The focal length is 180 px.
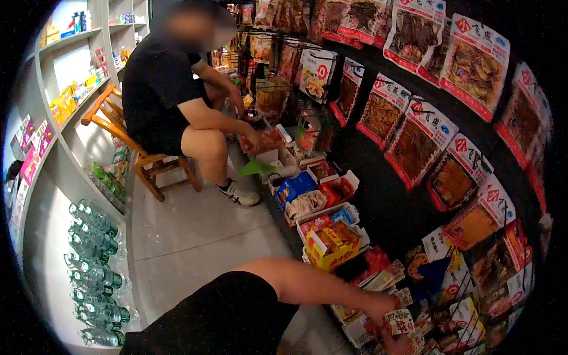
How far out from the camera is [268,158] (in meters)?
1.048

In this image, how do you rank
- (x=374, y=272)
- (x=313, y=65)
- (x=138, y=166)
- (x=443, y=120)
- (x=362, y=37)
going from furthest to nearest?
(x=138, y=166)
(x=313, y=65)
(x=374, y=272)
(x=362, y=37)
(x=443, y=120)

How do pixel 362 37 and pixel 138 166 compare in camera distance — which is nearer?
pixel 362 37

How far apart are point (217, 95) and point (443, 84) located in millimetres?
1018

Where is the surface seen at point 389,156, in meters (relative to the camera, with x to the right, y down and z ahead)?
(0.378, -0.054, 0.552)

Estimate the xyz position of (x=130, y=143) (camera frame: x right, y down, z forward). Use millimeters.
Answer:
(-771, -144, 682)

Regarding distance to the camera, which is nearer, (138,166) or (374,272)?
(374,272)

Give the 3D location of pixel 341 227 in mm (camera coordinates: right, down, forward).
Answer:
(231, 212, 648)

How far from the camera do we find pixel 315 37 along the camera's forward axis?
0.682 metres

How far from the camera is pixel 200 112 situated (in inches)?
22.70

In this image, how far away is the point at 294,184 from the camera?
2.768 feet

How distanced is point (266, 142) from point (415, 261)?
0.938m

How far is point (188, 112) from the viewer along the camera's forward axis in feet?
1.863

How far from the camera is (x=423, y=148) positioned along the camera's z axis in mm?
406

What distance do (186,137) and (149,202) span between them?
0.696 metres

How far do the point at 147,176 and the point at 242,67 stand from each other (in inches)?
54.47

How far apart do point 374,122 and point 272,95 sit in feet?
2.242

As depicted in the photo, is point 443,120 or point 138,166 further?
point 138,166

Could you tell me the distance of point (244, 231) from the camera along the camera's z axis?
1258mm

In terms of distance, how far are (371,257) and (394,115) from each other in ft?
1.869

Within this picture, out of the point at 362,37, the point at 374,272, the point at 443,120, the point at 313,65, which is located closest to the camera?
the point at 443,120

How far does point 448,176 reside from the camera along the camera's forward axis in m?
0.373

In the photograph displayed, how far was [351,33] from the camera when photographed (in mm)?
385
